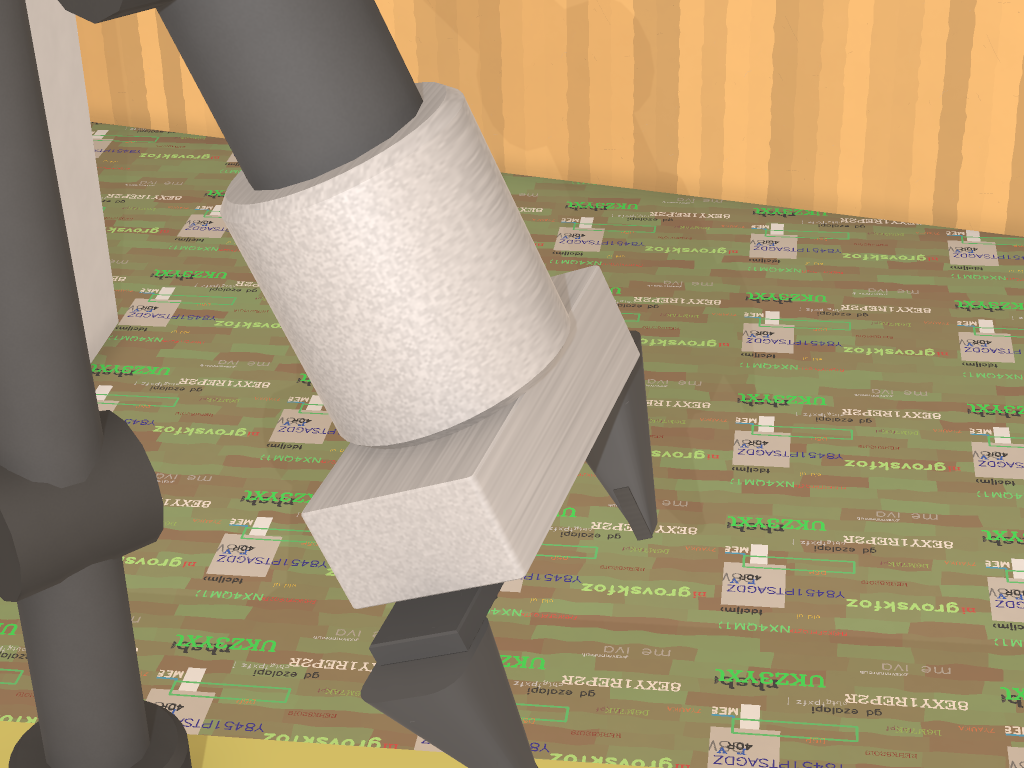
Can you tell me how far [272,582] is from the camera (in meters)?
2.268

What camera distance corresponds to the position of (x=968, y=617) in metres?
2.173

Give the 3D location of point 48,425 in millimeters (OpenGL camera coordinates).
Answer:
(-174, -16, -742)

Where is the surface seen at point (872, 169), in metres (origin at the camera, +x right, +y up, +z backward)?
(0.554, 0.330, -3.042)

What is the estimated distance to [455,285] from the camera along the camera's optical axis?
0.438 meters

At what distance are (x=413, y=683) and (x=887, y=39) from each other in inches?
103.65

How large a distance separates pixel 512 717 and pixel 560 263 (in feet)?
8.309

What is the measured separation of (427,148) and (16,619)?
1893 millimetres

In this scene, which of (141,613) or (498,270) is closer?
(498,270)

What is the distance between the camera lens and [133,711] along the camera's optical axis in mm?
820

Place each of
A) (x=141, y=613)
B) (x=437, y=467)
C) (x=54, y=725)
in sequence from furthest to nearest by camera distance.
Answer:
(x=141, y=613)
(x=54, y=725)
(x=437, y=467)

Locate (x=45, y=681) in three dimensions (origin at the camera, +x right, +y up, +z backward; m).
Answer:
(-0.189, -0.120, -0.800)

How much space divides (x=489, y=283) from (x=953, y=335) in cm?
237.8

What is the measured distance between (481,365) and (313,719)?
1.656 metres

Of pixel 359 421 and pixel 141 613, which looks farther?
pixel 141 613

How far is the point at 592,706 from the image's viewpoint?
205.7cm

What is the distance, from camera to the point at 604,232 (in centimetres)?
306.1

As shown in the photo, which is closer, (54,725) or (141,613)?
(54,725)

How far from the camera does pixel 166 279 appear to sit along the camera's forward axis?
9.710 feet

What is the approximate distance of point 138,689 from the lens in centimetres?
82.3

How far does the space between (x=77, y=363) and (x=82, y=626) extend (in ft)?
0.367

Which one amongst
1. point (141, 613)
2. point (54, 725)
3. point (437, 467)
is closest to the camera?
point (437, 467)

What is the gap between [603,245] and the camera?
302.1 centimetres
